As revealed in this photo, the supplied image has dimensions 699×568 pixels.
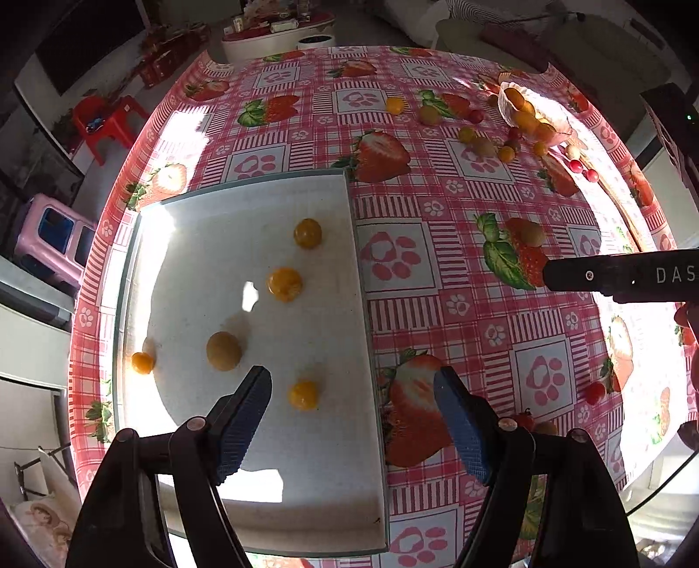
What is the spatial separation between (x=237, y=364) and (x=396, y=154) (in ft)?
0.820

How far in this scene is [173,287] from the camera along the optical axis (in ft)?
0.669

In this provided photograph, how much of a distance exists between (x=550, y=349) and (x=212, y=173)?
1.273ft

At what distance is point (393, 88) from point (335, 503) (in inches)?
19.20

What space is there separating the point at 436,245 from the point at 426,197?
0.172 feet

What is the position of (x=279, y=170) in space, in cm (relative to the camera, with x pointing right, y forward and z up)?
(-7.5, 25.0, 13.3)

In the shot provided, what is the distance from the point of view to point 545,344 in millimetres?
191

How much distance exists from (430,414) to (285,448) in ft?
0.352

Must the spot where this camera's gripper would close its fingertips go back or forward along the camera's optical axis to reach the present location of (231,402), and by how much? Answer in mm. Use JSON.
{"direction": "back", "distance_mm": 47}

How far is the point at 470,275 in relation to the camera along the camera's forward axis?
0.212 metres

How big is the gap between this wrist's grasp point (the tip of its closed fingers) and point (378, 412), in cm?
4.1

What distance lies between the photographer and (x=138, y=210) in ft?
0.727

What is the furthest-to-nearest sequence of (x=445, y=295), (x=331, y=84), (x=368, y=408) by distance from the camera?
(x=331, y=84), (x=445, y=295), (x=368, y=408)

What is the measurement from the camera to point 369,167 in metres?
0.248

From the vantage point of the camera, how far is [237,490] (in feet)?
0.501

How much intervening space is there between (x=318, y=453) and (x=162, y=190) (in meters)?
0.319

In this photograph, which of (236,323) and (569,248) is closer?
(236,323)

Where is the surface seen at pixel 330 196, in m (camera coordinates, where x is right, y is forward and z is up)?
(-0.019, 0.227, 0.090)

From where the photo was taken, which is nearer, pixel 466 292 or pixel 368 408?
pixel 368 408

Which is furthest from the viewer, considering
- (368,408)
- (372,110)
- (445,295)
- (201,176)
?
(372,110)

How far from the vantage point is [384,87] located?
0.306m

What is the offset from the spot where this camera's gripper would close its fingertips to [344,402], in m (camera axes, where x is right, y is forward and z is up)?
(-0.005, 0.047, -0.037)

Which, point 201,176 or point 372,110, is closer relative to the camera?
point 201,176

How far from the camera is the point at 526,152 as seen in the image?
268mm

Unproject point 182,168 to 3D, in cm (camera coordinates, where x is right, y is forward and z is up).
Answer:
(-21.0, 25.7, 16.0)

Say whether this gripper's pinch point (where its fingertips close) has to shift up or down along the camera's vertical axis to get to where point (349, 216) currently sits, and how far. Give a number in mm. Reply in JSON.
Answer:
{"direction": "up", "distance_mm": 96}

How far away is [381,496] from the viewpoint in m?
0.134
